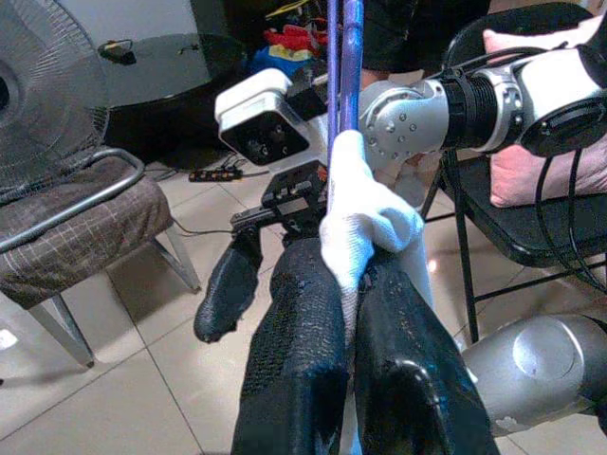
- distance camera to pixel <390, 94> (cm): 26.7
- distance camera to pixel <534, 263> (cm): 77.7
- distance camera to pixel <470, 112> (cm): 27.9
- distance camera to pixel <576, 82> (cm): 25.6
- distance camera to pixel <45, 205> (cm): 96.0
